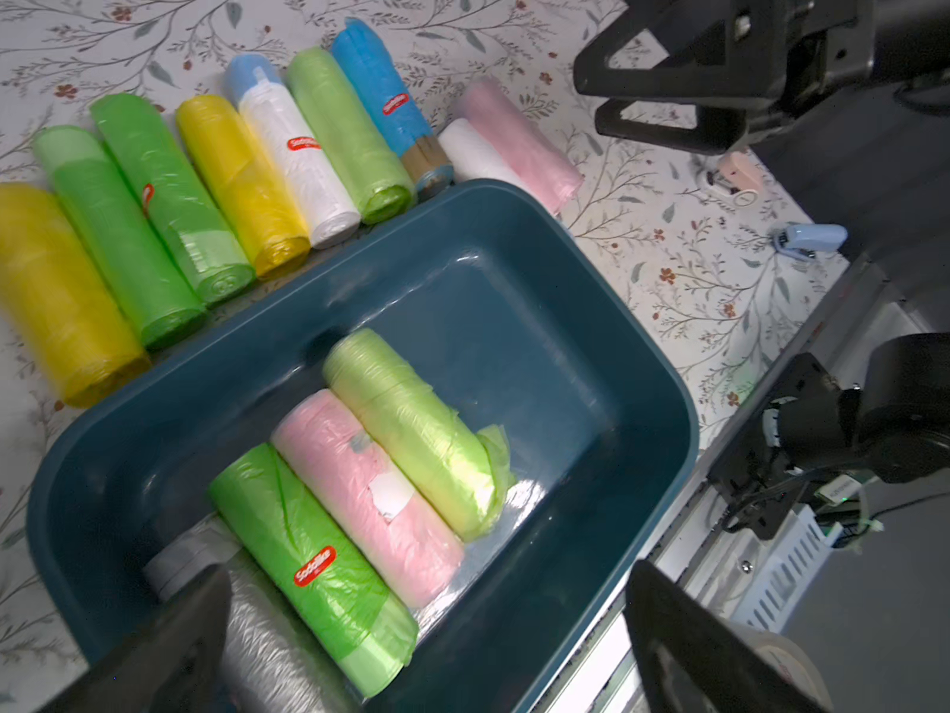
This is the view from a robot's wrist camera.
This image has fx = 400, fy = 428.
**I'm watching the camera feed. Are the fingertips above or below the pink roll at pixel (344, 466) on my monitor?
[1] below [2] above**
1

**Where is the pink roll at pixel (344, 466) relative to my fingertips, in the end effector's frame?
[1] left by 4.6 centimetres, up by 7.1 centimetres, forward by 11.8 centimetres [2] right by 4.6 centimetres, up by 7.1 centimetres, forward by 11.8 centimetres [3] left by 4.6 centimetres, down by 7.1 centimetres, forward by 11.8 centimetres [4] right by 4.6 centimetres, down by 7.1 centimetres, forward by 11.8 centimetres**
3

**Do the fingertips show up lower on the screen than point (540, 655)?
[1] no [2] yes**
1

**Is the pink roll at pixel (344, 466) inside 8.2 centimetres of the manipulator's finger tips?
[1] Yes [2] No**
2

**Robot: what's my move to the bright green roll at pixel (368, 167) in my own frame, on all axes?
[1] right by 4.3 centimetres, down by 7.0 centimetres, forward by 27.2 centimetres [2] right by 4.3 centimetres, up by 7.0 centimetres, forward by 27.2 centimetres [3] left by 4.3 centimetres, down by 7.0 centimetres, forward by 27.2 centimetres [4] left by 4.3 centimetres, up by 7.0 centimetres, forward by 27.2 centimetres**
4

